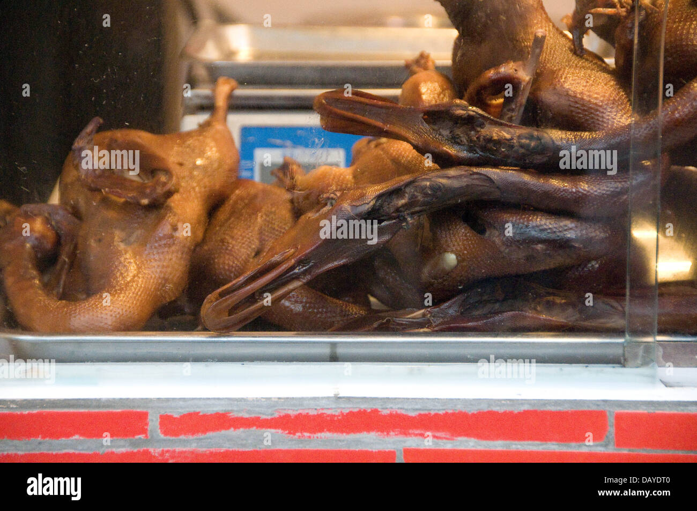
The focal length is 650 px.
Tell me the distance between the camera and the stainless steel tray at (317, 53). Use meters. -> Depth: 0.556 m.
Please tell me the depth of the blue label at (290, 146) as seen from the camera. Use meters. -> 0.540 m.
